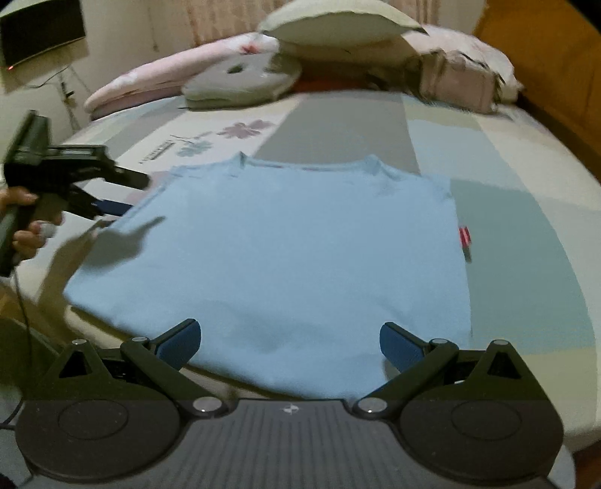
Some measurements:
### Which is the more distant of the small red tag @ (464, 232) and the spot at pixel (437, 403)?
the small red tag @ (464, 232)

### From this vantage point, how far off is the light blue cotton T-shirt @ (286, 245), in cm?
24.8 cm

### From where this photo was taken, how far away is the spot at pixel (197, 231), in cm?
27.7 cm

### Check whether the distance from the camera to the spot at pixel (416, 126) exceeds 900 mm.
no

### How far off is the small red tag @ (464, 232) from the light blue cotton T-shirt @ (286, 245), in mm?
165 mm

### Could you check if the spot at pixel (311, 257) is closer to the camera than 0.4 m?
yes

